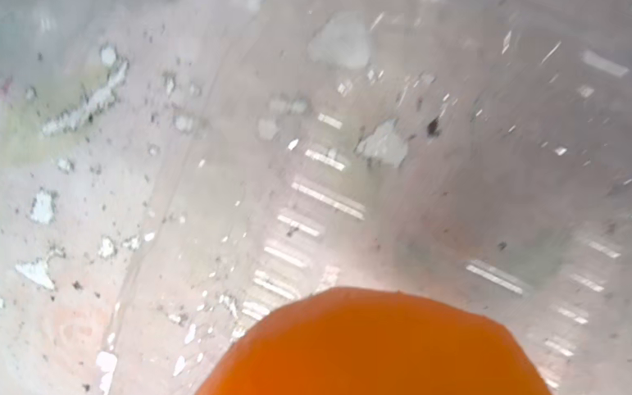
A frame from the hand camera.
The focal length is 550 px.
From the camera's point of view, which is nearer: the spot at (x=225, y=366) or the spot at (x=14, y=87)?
the spot at (x=225, y=366)
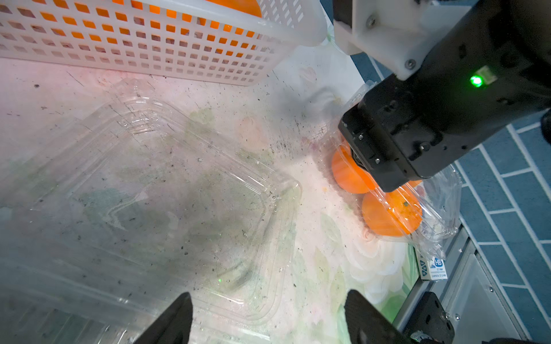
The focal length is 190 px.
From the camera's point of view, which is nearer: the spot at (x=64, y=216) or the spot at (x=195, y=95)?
the spot at (x=64, y=216)
